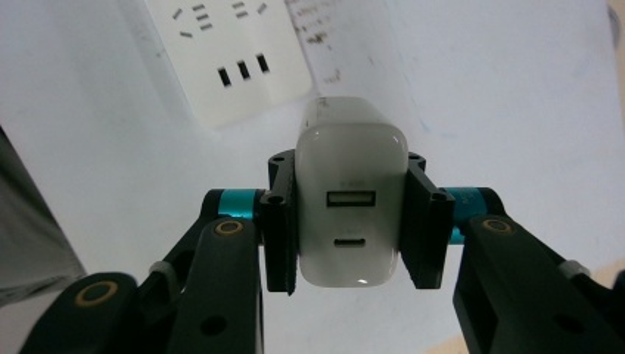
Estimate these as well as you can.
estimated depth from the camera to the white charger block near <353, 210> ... 3.7 inches
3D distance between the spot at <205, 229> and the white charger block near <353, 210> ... 1.7 inches
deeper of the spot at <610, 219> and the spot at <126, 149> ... The spot at <610, 219>
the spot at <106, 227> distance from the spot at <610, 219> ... 18.5 inches
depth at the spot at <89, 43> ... 8.9 inches
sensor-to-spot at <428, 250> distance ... 3.4 inches
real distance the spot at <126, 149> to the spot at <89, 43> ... 3.1 inches
